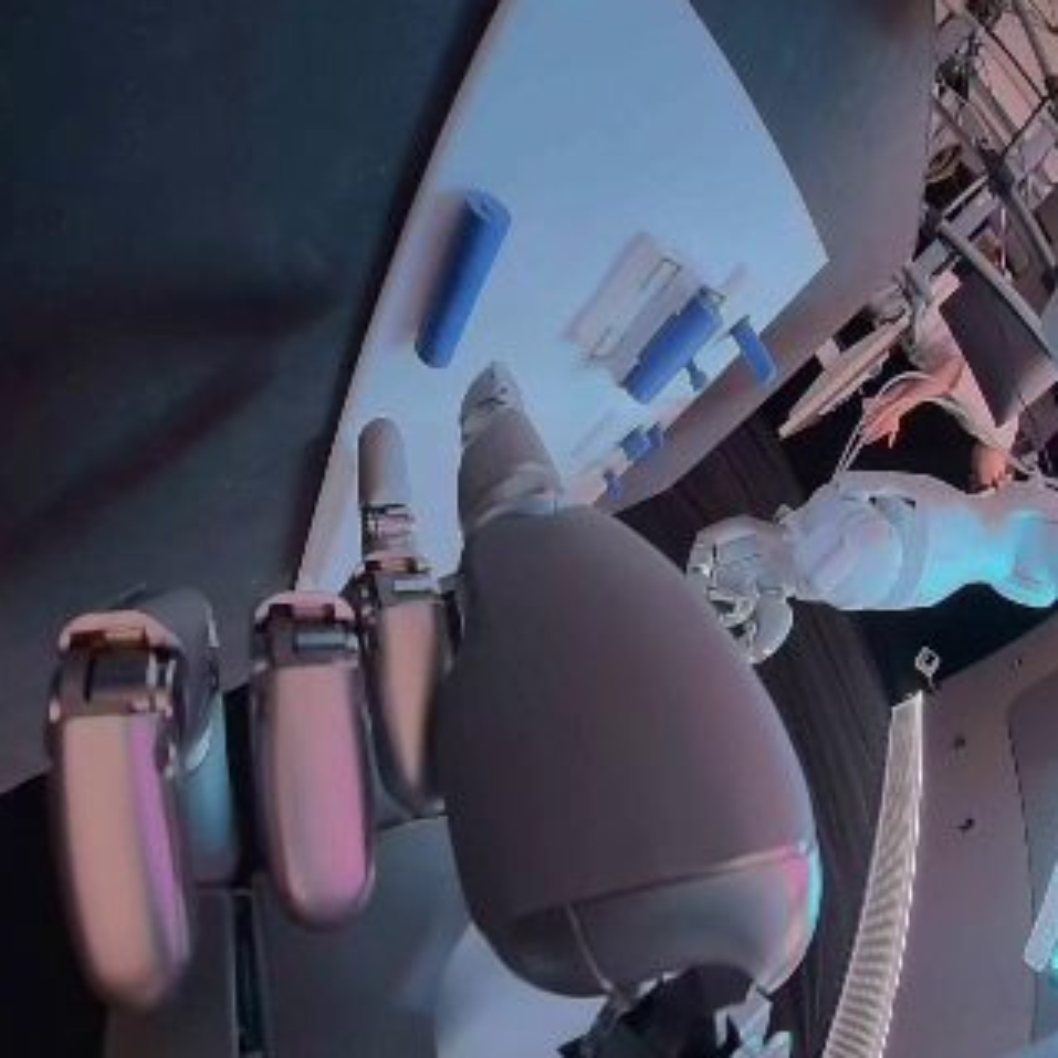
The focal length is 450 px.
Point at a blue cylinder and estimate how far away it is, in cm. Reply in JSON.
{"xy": [482, 223], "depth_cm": 11.2}
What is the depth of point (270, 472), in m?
0.18
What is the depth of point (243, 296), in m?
0.11
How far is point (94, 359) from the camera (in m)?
0.09
